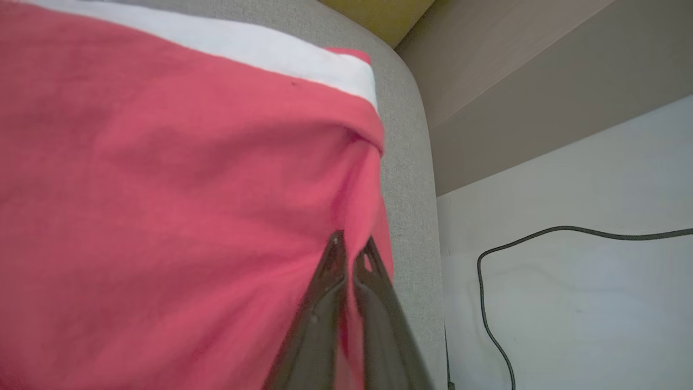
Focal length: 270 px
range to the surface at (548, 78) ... 10.9 inches
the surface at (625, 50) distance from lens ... 9.3 inches
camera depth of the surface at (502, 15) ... 11.9 inches
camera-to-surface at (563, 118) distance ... 13.0 inches
